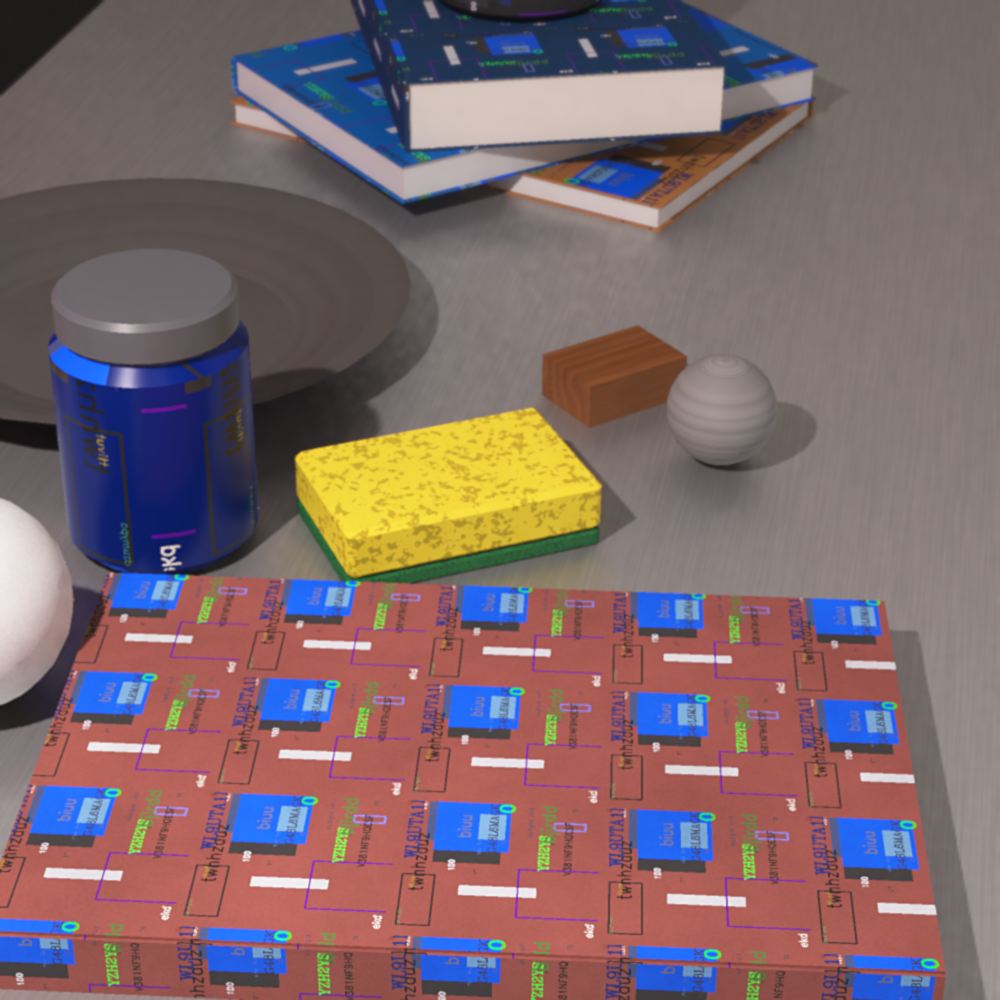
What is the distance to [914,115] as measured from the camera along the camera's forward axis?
1.116 meters

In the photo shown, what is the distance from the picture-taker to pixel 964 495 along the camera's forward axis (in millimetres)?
805

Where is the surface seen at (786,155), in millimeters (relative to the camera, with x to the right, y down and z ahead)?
(136, -163, 1071)

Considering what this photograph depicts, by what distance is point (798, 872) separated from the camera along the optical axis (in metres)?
0.600

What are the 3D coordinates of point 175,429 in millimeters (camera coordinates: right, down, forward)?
(-104, -22, 722)

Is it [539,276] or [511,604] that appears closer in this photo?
[511,604]

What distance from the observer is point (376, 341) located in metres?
0.855

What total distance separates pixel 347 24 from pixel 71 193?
11.64 inches

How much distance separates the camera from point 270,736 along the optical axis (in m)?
0.649

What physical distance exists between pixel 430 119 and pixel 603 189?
0.272 feet

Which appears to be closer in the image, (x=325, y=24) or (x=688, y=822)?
(x=688, y=822)

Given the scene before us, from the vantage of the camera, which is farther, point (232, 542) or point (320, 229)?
point (320, 229)

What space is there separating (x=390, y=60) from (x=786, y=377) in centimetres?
25.9

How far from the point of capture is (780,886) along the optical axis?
0.596m

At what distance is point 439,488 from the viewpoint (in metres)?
0.759

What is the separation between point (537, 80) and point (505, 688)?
15.67 inches

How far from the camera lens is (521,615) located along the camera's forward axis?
70.3 cm
